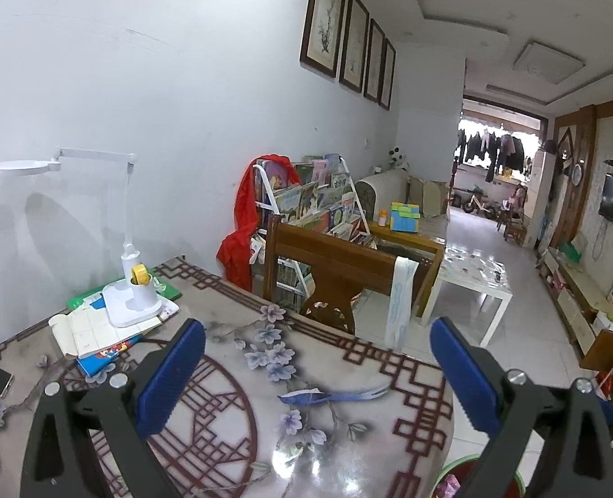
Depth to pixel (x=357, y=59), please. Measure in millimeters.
Roughly 1696 mm
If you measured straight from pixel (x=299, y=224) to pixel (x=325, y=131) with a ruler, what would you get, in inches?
Roughly 28.5 in
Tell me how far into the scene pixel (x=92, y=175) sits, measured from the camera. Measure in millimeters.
Roughly 553 mm
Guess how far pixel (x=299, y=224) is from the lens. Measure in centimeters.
Roughly 129.3 cm
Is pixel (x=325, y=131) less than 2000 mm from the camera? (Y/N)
Y
